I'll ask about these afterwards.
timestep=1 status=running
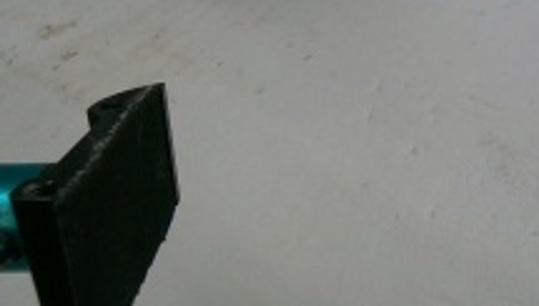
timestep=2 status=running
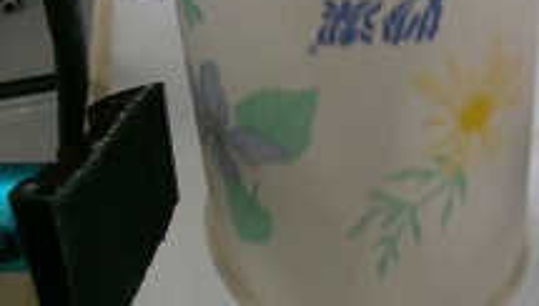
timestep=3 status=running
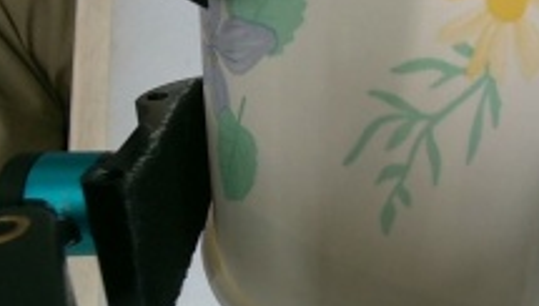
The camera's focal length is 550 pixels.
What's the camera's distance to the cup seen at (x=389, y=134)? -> 2.3 in.
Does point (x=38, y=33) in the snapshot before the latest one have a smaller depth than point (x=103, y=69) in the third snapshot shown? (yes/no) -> No.
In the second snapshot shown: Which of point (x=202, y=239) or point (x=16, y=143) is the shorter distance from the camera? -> Point (x=202, y=239).
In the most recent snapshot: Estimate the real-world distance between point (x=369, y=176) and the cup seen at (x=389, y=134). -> 0.2 in.
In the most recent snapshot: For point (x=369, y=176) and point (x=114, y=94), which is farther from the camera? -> Point (x=114, y=94).
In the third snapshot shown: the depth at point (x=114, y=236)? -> 2.9 in.
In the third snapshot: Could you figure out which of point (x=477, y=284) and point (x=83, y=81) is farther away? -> Point (x=83, y=81).
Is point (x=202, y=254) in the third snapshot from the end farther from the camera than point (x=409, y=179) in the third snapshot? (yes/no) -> Yes.
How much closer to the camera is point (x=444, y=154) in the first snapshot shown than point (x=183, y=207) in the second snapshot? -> 1.4 in.
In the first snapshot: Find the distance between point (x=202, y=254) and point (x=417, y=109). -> 4.4 in.
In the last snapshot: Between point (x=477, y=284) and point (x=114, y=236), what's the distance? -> 1.8 in.
